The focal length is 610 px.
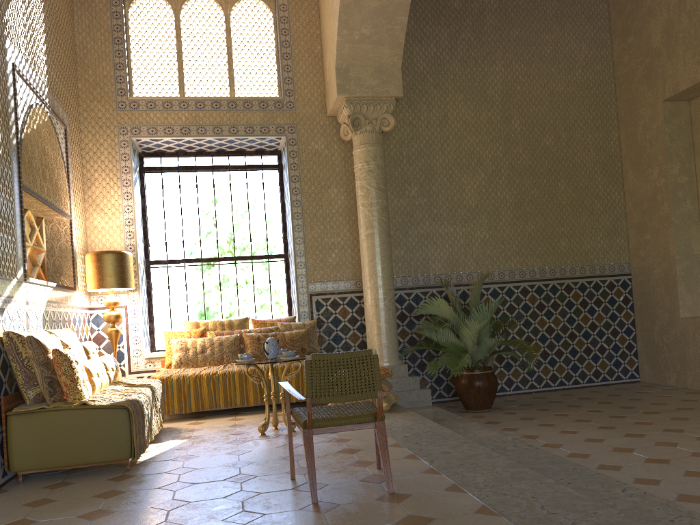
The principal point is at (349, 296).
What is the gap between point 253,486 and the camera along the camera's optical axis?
5.56 metres

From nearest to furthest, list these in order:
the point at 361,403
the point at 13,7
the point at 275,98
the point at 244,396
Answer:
the point at 361,403 → the point at 13,7 → the point at 244,396 → the point at 275,98

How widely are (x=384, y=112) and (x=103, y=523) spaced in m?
8.38

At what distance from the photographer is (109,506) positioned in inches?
206

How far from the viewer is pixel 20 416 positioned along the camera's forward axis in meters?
6.21

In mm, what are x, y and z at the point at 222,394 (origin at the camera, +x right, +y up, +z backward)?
(-2065, -1583, -9802)

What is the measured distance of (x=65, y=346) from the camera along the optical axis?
23.7ft

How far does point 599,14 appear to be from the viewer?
13.0 meters

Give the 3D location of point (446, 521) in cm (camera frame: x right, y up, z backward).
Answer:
(69, -160, -429)

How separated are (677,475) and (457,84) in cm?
872

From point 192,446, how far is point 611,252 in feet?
31.4

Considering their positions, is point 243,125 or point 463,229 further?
point 463,229

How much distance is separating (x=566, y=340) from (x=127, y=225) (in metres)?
8.91

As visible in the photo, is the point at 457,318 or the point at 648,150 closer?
the point at 457,318

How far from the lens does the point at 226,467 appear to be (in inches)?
250

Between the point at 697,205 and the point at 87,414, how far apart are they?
11319 mm

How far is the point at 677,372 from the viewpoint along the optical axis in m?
11.7

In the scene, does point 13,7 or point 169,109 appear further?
point 169,109

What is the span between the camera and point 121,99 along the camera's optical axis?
10978 mm

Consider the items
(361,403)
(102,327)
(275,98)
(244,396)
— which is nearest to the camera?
(361,403)

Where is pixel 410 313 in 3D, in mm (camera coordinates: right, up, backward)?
(1188, -336, -11889)

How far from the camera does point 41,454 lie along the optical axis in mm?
6225

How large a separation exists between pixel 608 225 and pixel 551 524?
33.2 ft
